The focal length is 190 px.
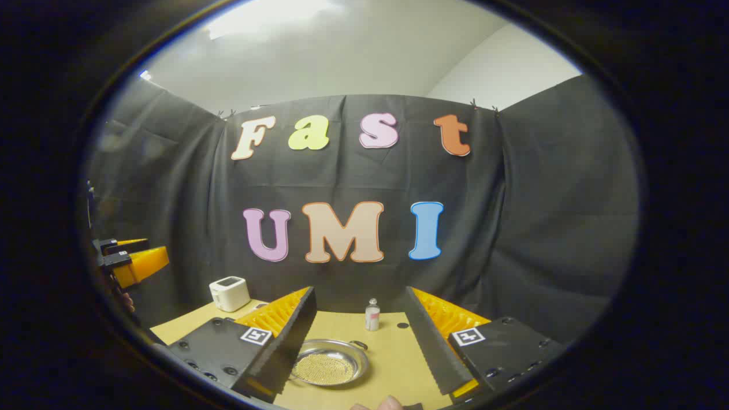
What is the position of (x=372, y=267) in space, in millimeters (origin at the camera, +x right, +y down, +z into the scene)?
(38, 338, 844)

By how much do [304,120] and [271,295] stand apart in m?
1.139

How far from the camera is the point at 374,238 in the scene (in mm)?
853

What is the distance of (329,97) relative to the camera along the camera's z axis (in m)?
0.976

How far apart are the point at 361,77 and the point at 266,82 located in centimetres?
102.0

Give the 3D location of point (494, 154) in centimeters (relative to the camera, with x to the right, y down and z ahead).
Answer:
(77.2, -35.0, 87.2)

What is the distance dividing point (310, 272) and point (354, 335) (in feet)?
1.348

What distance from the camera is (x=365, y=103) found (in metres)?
0.977

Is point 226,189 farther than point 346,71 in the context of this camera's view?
No

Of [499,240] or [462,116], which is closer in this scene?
[499,240]

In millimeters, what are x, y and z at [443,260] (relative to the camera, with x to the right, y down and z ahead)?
(401, 318, 841)

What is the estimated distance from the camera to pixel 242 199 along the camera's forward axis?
0.855 m

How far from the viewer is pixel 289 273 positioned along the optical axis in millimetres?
831

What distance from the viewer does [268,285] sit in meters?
0.808

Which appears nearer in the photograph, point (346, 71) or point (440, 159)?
point (440, 159)

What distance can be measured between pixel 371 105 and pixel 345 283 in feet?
3.746

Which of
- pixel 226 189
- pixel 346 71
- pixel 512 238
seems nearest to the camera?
pixel 512 238

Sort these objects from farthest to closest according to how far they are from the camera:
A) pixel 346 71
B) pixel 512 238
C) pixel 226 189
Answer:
pixel 346 71
pixel 226 189
pixel 512 238

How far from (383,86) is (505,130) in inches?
49.11

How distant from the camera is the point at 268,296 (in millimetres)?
799

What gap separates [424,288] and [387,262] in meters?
0.257

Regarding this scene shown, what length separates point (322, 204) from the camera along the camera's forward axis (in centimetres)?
87.3

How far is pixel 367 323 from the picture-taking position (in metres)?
0.652
